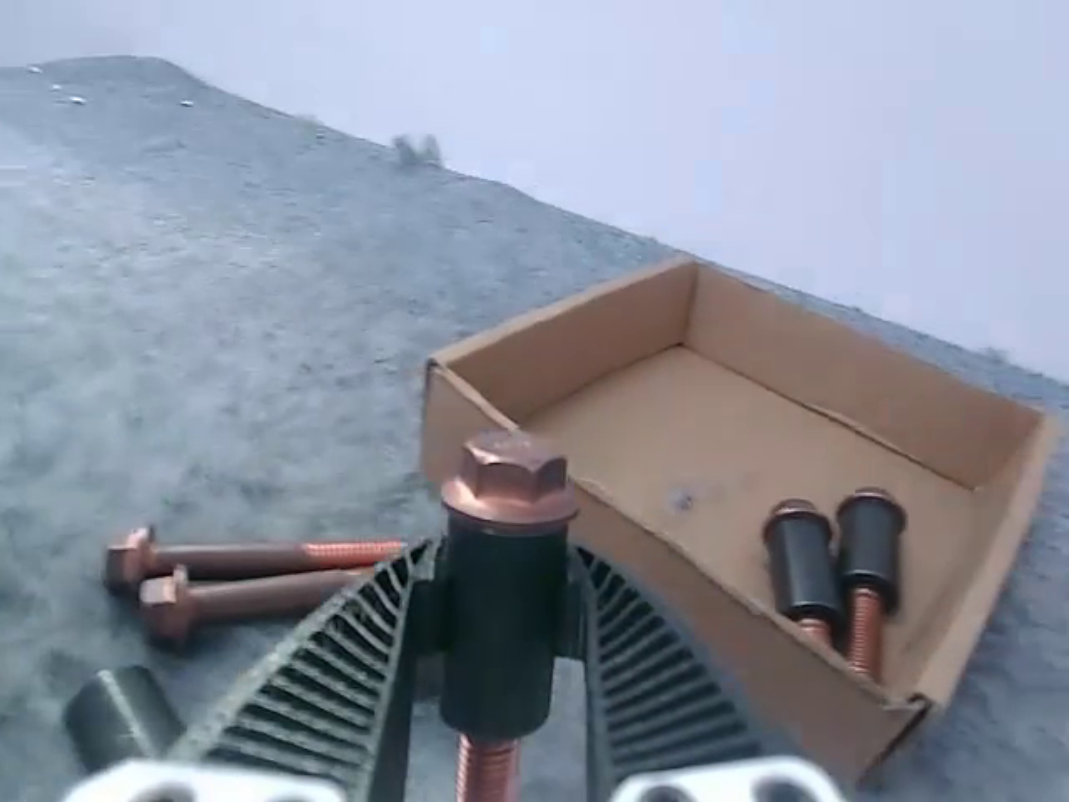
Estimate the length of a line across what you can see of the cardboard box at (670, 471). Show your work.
Actual span: about 15.9 cm
Endpoints: (429, 361), (986, 616)
Span in pixels = sqrt((986 - 429)^2 + (616 - 361)^2) = 613 px
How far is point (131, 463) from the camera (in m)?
0.223
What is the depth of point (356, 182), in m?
0.461
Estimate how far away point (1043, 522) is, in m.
0.281
